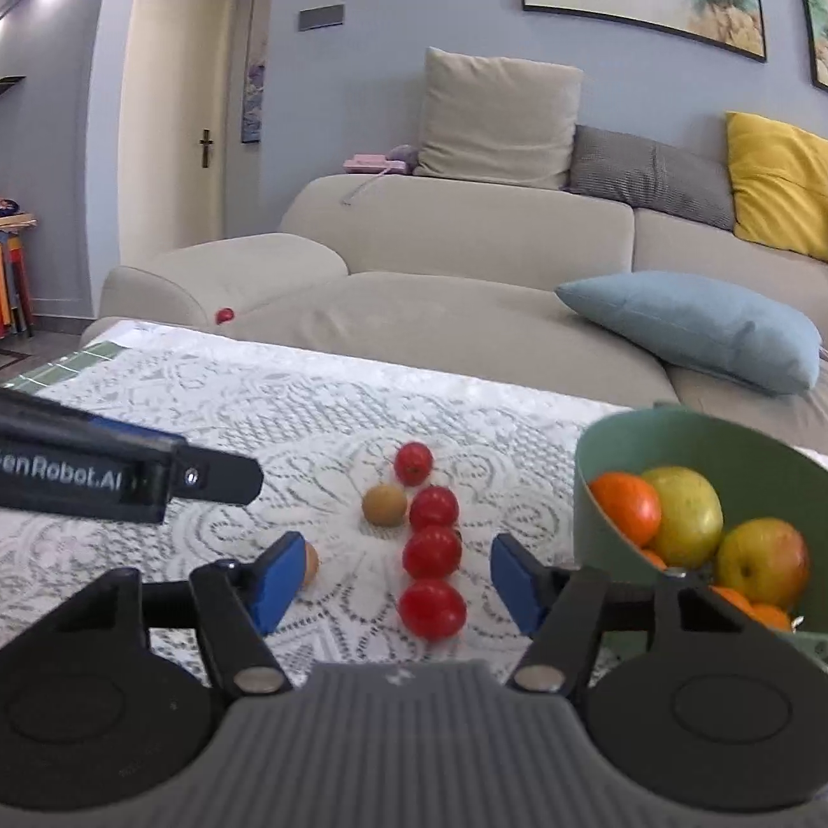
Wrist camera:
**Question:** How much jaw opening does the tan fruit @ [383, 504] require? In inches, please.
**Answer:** approximately 1.1 inches

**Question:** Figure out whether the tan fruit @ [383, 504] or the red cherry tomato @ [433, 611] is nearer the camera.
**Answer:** the red cherry tomato

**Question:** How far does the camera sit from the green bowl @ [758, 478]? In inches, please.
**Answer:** approximately 9.8 inches

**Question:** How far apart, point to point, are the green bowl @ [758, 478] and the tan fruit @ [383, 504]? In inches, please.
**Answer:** approximately 9.8 inches

